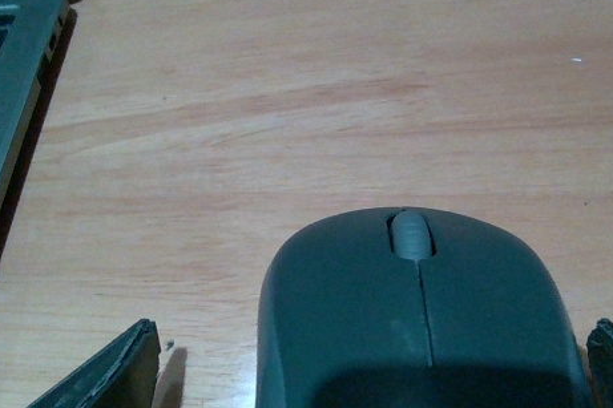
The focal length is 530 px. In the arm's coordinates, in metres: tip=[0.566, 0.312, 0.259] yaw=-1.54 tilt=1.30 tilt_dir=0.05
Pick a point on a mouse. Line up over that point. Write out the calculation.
Mouse: pixel (427, 375)
Spot straight below the gripper: (367, 341)
Error right in the image ~ 0.010 m
Error up in the image ~ -0.013 m
Image right, in the arm's axes = (cos(yaw), sin(yaw)) = (cos(-1.54), sin(-1.54)) = (0.031, -1.000)
Image up, in the arm's axes = (-sin(yaw), cos(yaw)) = (1.000, 0.031)
Move = error right * image right + error up * image up = 0.010 * (0.031, -1.000) + (-0.013) * (1.000, 0.031) = (-0.013, -0.010) m
New position = tip + move = (0.566, 0.312) + (-0.013, -0.010) = (0.553, 0.302) m
Length of the move = sqrt((-0.013)**2 + (-0.010)**2) = 0.016 m
Lined up before the move (within 0.02 m)? 0.016 < 0.02, so yes
